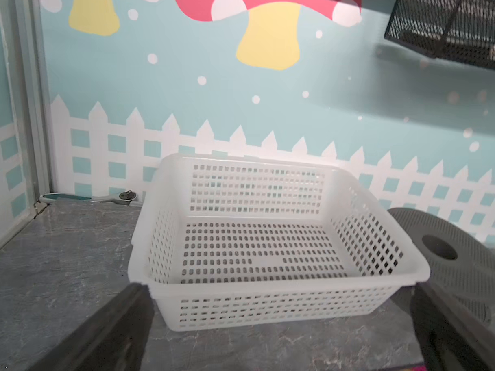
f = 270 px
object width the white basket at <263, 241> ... 35.1 cm
